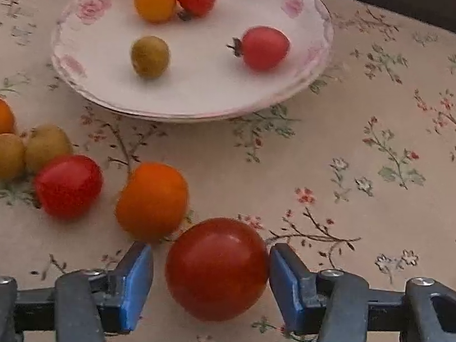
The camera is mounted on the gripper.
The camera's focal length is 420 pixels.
After releasing the large dark red tomato @ (216, 265), which way in the camera image should the wrist move to get to the big red tomato @ (69, 182), right or left? Answer: left
In the horizontal range covered by the big red tomato @ (69, 182) and the large dark red tomato @ (216, 265), is the big red tomato @ (69, 182) at the right or left end? Answer: left
Trimming the picture strip by strip from its bottom, does the large dark red tomato @ (216, 265) survive longer than the orange fruit @ (150, 207)? Answer: no
If a level laser beam moves upward across the image from its bottom, which of the large dark red tomato @ (216, 265) or the orange fruit @ (150, 207) does it cross first? Answer: the large dark red tomato
